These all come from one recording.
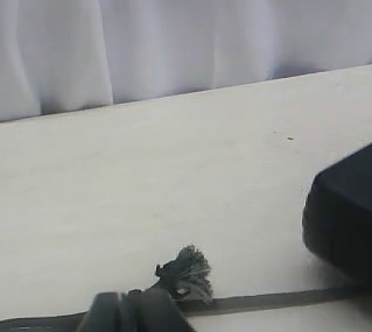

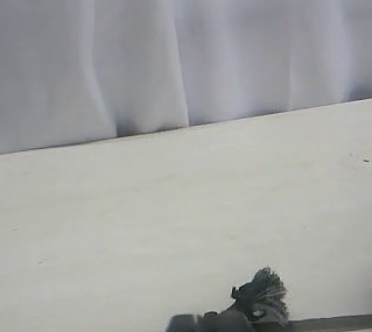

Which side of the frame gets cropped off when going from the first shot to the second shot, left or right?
Right
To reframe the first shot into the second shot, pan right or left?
Left
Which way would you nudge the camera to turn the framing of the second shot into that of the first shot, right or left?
Right
